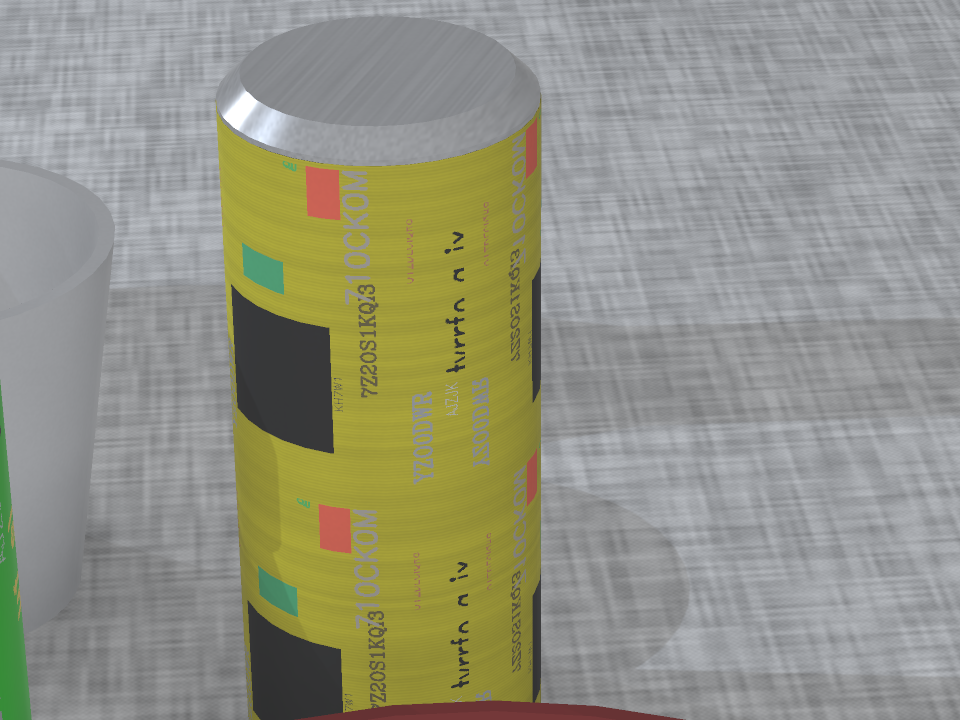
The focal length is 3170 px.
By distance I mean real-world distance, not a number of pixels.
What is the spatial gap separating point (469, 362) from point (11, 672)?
90mm

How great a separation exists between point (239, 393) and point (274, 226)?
0.126 ft

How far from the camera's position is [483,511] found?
1.743 ft

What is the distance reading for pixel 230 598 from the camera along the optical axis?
623 mm

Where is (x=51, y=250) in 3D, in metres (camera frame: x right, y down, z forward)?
(-0.084, -0.021, 0.622)

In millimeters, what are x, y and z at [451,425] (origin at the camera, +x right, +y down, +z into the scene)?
(-5, 11, 520)

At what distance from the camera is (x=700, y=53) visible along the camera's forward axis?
0.860 meters

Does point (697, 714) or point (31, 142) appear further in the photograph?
point (31, 142)

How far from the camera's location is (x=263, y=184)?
50.4cm

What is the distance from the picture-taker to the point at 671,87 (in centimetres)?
84.0

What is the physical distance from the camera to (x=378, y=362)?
0.511 meters

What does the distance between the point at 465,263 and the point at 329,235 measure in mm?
23

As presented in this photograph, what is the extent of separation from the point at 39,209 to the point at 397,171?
0.478ft

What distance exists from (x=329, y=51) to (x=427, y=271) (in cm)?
4.4

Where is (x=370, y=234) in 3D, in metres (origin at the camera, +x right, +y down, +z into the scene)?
(-0.017, -0.020, 0.500)

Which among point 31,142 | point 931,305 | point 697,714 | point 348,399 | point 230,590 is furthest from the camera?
point 31,142

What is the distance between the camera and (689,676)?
23.55 inches

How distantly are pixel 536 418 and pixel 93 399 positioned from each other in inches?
4.12

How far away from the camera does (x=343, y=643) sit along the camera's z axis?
1.766 ft

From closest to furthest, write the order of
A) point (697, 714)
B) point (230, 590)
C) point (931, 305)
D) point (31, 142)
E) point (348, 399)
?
point (348, 399) < point (697, 714) < point (230, 590) < point (931, 305) < point (31, 142)

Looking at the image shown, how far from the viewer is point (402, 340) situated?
1.672 ft

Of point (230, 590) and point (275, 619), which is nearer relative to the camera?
point (275, 619)
